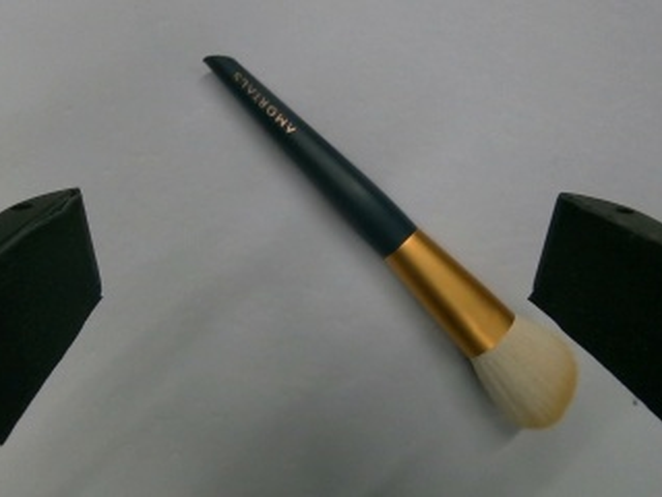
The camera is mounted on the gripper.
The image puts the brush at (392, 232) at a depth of 15.8cm.
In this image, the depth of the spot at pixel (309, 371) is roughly 16.3cm.
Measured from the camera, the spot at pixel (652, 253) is 7.1cm away.
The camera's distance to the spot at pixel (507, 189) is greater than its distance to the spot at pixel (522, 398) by 2.5cm.
